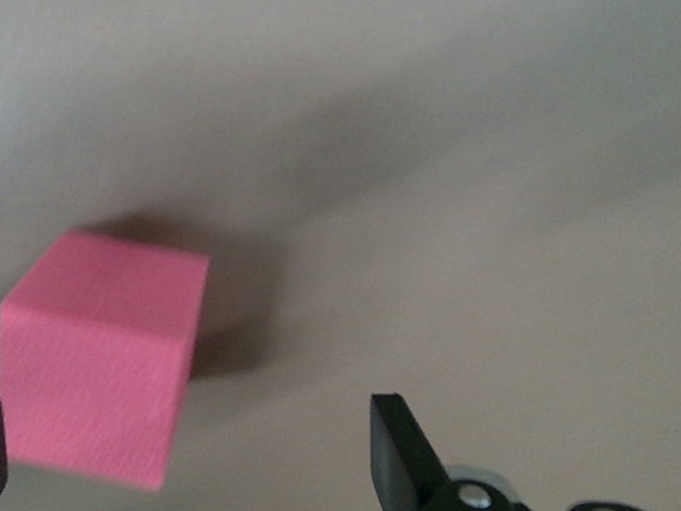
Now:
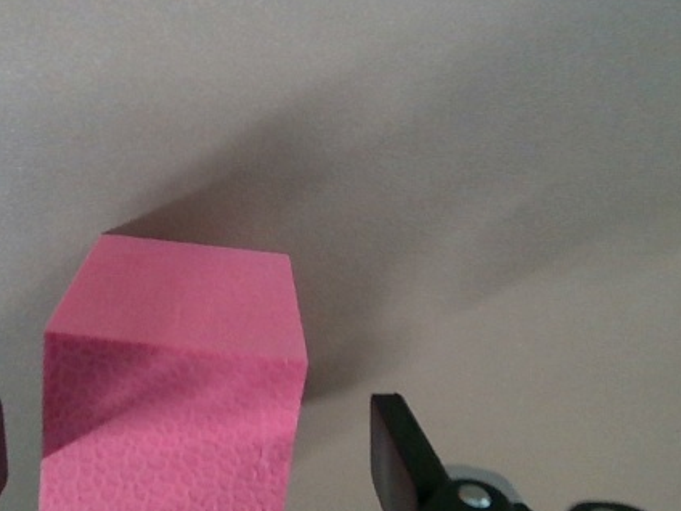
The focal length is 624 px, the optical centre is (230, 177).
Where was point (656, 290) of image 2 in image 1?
[503, 307]
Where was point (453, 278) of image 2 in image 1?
[337, 284]
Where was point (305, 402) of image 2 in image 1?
[218, 370]
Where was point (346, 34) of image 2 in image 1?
[254, 88]
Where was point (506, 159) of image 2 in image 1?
[381, 194]
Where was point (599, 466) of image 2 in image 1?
[455, 444]
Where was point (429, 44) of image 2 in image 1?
[320, 100]
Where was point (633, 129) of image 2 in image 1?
[485, 178]
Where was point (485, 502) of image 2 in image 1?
on the gripper
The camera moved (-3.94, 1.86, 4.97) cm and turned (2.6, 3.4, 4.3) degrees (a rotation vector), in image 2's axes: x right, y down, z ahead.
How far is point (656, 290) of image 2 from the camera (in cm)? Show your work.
Match in image 1: (503, 307)
Lens distortion: small
With the camera's turn undone = (503, 307) rotated by (-2.6, -3.4, -4.3) degrees = (472, 314)
Disparity in x = 472 - 656 = -184 px
Pixels from centre = 472 - 230 = 242 px
Depth = (focal length * move right - pixels from centre * move ahead) / disparity = (624 * (-3.94) - 242 * 4.97) / (-184) = (-2458.56 - 1202.74) / (-184) = -3661.3 / (-184) = 19.9 cm
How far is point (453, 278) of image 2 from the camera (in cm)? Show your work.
Match in image 1: (337, 284)
Lens distortion: small
With the camera's turn undone = (337, 284) rotated by (-2.6, -3.4, -4.3) degrees = (309, 305)
Disparity in x = 309 - 453 = -144 px
Pixels from centre = 309 - 230 = 79 px
Depth = (focal length * move right - pixels from centre * move ahead) / disparity = (624 * (-3.94) - 79 * 4.97) / (-144) = (-2458.56 - 392.63) / (-144) = -2851.19 / (-144) = 19.8 cm
